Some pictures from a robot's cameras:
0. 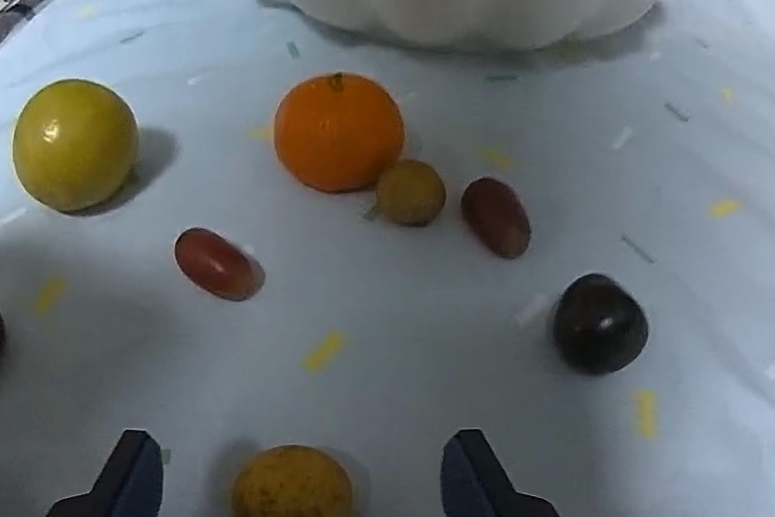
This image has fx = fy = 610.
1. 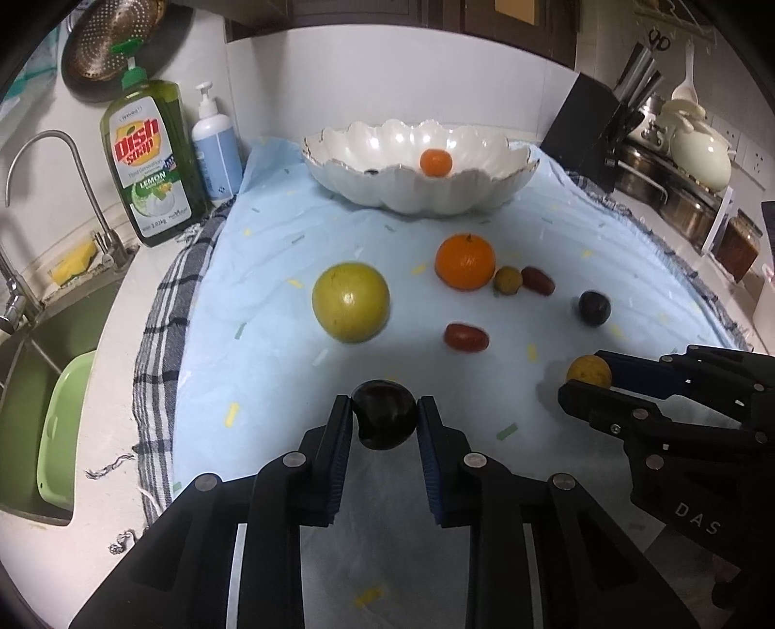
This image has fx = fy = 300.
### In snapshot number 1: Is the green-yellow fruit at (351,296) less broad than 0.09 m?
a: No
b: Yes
b

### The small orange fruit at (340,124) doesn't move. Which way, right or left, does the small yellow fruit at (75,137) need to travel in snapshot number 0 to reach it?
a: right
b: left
a

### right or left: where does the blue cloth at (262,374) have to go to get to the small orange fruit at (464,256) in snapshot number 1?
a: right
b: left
a

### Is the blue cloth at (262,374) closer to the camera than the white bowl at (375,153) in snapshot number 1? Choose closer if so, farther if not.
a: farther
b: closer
b

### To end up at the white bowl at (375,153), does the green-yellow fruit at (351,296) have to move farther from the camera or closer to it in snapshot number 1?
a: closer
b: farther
b

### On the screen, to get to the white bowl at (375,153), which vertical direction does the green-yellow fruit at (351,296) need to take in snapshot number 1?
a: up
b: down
a

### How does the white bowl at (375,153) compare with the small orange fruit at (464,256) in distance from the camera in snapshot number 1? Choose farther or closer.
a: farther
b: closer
a

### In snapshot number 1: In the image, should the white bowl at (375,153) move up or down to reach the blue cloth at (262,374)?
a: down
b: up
a

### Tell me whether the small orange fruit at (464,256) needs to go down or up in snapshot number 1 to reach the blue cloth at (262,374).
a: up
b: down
b

